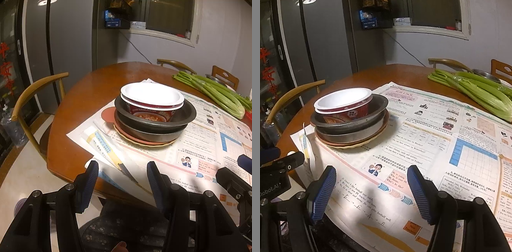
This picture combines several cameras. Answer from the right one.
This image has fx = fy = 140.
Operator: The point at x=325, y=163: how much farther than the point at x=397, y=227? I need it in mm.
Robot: 83 mm
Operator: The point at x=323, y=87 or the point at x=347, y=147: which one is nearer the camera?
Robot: the point at x=347, y=147
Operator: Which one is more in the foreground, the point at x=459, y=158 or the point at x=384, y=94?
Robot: the point at x=459, y=158
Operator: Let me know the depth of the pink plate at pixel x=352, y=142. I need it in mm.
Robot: 214 mm
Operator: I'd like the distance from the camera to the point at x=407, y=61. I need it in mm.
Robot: 1405 mm
